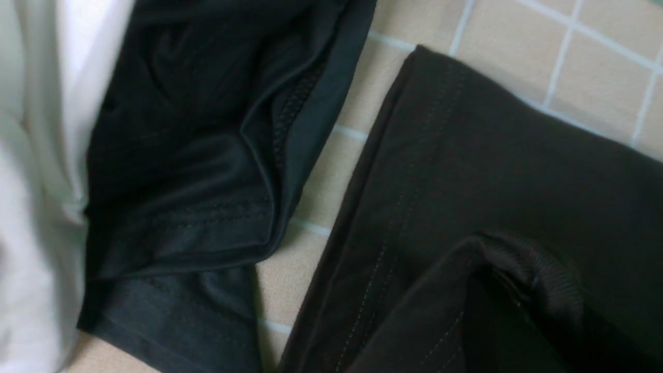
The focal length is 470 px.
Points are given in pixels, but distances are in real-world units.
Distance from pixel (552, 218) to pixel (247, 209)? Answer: ~12.3 centimeters
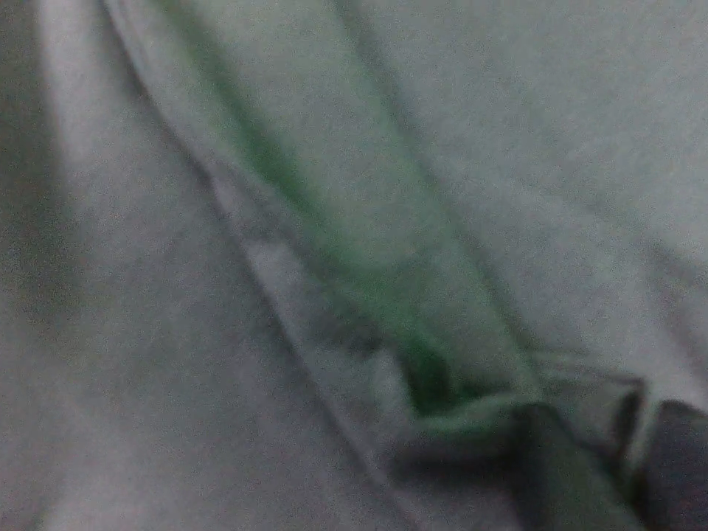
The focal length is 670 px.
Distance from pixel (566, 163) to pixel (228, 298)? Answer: ~7.5 centimeters
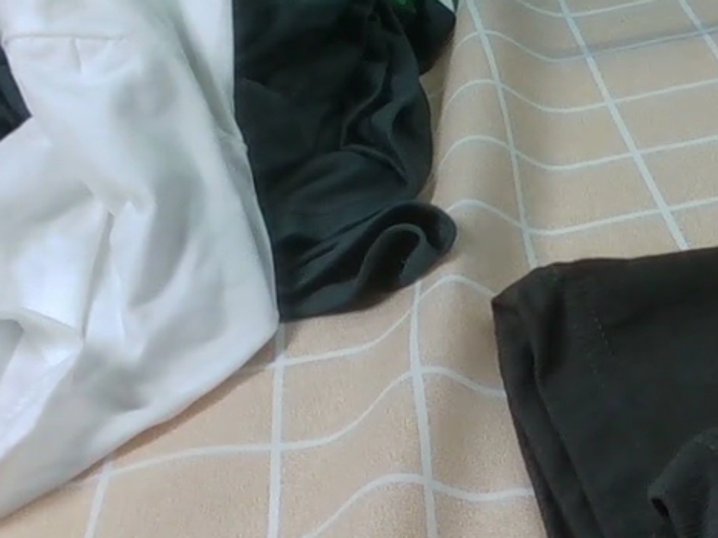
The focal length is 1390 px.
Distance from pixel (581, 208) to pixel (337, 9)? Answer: ~12.8 centimeters
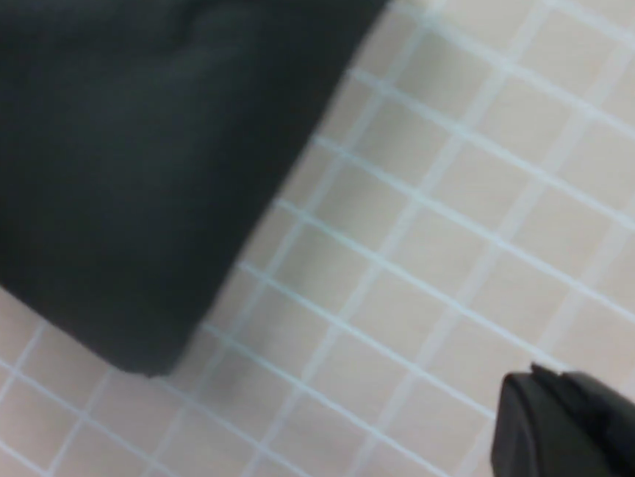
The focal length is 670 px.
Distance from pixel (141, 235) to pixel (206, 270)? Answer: ~3.8 centimeters
